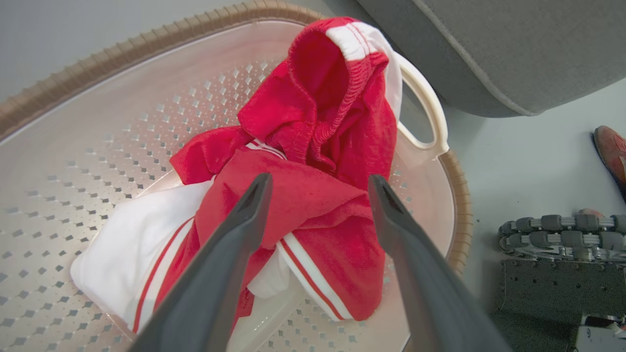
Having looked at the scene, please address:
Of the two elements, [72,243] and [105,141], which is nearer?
[105,141]

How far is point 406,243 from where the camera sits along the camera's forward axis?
2.84 inches

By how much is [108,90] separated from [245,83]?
0.324 feet

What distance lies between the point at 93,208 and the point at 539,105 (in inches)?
18.95

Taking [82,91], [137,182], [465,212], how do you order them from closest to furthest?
[82,91] < [465,212] < [137,182]

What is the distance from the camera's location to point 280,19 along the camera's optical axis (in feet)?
0.541

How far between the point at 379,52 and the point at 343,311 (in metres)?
0.174

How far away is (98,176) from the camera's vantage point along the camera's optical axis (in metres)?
0.160

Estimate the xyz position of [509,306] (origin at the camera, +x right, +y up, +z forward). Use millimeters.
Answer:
(270, -188, 316)

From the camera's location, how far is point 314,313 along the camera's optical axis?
22.9 centimetres

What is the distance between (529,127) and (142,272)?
2.391 feet

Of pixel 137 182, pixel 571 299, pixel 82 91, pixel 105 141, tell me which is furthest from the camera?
pixel 571 299

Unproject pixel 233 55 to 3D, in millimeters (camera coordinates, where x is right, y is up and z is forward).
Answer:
(-57, 82, 171)

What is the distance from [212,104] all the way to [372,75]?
13.2 centimetres

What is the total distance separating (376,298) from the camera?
16.9 cm

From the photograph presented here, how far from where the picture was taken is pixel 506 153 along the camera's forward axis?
1.546 feet

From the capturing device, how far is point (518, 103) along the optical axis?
30.1 cm

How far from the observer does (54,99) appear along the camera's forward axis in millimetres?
106

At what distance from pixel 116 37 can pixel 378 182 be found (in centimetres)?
34.2

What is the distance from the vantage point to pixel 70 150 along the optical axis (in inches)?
5.08

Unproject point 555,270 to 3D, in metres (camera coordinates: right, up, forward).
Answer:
(0.304, -0.126, 0.285)

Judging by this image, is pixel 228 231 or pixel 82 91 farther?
pixel 82 91

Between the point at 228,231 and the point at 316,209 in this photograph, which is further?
the point at 316,209
